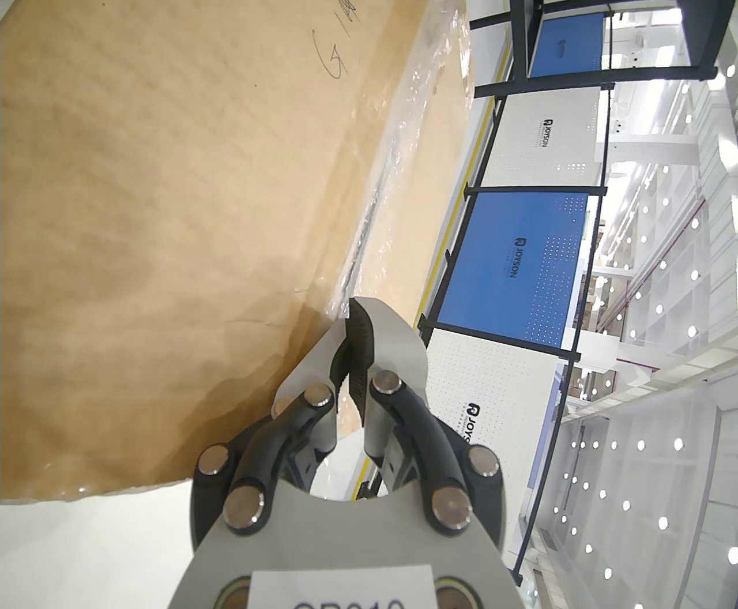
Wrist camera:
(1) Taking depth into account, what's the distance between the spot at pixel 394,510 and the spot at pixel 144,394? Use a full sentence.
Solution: The vector from the spot at pixel 394,510 to the spot at pixel 144,394 has a length of 7.0 cm.
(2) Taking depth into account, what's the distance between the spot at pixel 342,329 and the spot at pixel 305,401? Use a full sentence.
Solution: The vector from the spot at pixel 342,329 to the spot at pixel 305,401 has a length of 3.8 cm.
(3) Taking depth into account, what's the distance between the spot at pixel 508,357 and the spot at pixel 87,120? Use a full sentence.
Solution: The vector from the spot at pixel 508,357 to the spot at pixel 87,120 has a length of 234.4 cm.
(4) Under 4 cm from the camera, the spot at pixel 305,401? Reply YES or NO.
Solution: NO.
